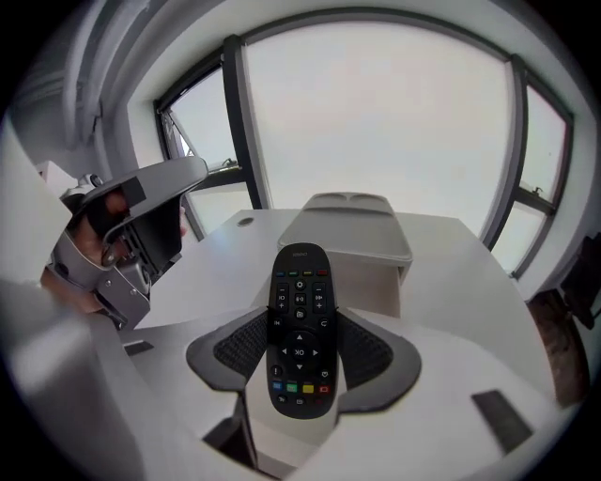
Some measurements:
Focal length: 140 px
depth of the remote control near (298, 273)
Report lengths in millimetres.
103 millimetres
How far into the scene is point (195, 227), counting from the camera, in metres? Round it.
1.25 metres
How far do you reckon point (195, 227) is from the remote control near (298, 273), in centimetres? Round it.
158 centimetres
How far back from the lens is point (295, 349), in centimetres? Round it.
8 centimetres
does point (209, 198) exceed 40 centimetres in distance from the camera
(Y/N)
Y
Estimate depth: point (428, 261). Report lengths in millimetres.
252 millimetres
